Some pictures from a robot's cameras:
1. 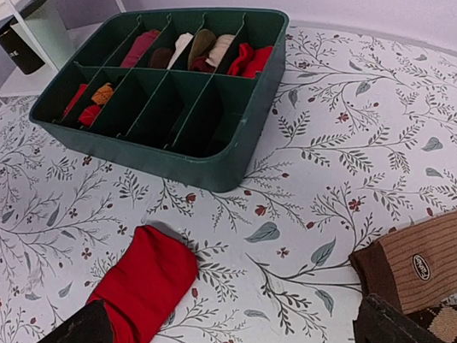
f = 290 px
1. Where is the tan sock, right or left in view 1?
right
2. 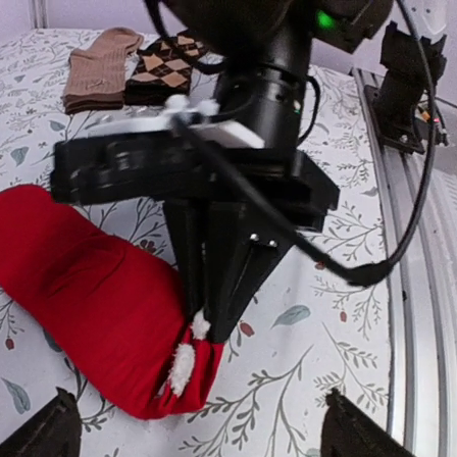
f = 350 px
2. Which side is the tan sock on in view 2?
left
